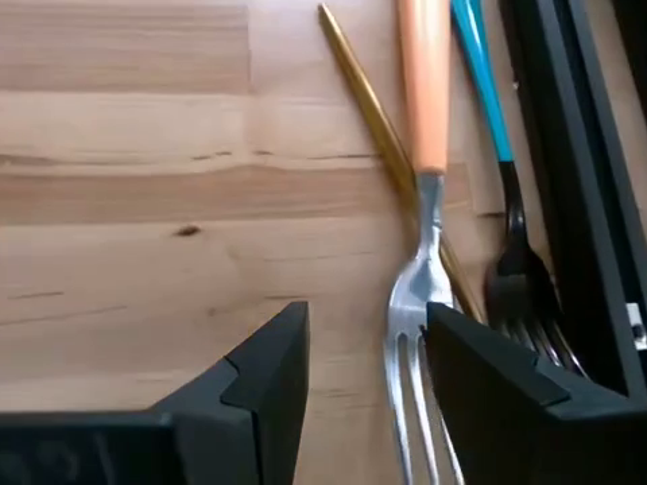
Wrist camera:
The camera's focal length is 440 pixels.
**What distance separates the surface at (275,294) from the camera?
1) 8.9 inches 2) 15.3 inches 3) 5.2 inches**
3) 5.2 inches

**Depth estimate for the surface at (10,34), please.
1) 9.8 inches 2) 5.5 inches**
2) 5.5 inches

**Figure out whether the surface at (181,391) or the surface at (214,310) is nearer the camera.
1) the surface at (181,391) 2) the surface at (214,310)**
1) the surface at (181,391)

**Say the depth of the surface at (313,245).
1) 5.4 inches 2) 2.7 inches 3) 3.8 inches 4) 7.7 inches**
1) 5.4 inches

